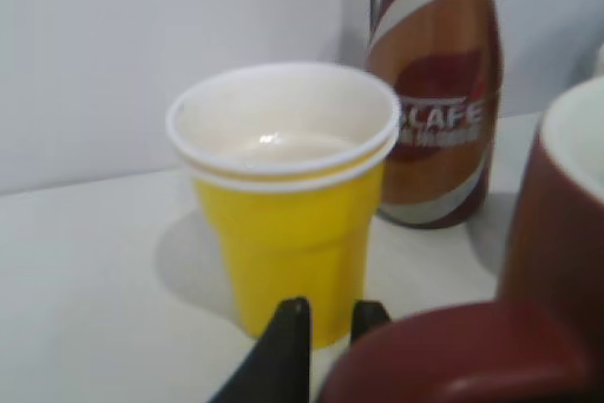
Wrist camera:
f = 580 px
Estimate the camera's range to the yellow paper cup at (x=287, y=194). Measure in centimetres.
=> 15.6 cm.
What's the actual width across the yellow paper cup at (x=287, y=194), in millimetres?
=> 57 mm.
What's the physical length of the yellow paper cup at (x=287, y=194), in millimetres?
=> 93 mm.
